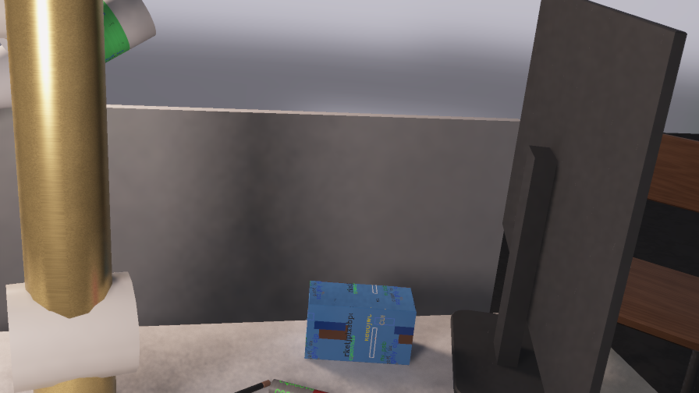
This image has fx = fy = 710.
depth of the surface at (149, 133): 1109mm
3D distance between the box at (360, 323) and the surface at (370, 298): 36mm
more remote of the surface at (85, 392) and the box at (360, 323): the box at (360, 323)
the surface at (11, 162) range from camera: 1078mm
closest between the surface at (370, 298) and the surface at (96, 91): the surface at (96, 91)
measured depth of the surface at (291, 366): 862mm
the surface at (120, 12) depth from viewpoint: 896mm
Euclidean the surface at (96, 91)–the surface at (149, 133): 584mm
